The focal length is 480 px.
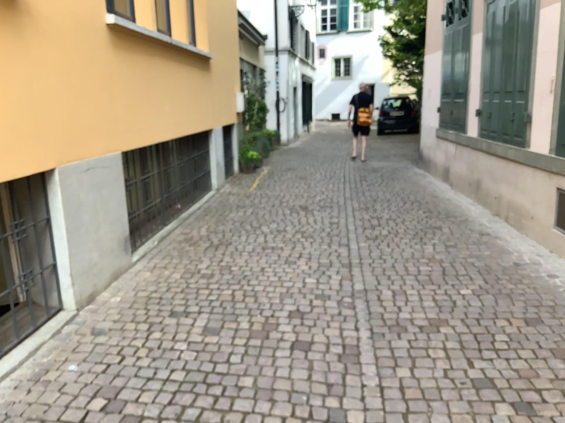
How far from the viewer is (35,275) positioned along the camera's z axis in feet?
10.3

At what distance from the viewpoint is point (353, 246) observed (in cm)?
475

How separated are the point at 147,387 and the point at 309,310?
129 centimetres

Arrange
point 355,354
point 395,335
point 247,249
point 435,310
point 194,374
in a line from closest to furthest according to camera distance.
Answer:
point 194,374, point 355,354, point 395,335, point 435,310, point 247,249

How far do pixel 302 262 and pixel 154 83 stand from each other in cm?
236

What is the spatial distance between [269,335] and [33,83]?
210cm

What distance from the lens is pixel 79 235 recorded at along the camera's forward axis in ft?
11.0

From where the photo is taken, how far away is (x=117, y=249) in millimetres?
3926

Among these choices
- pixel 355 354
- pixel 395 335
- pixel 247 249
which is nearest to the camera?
pixel 355 354

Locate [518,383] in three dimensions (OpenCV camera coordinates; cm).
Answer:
(125, 89, 246)

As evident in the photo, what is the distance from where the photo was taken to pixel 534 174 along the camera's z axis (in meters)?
4.89

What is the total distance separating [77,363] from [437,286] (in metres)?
2.60

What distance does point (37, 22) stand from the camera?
2869 millimetres

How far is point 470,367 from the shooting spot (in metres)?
2.61

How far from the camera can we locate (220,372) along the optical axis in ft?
8.60

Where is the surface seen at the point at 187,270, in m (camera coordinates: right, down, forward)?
(-0.78, 0.52, 4.12)

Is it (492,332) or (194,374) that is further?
(492,332)

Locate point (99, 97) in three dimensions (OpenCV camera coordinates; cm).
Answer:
(-137, -88, 365)

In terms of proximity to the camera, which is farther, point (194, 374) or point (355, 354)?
point (355, 354)

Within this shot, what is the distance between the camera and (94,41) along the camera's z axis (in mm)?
3584

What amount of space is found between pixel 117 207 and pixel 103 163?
0.43 meters

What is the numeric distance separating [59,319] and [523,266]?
3685 mm
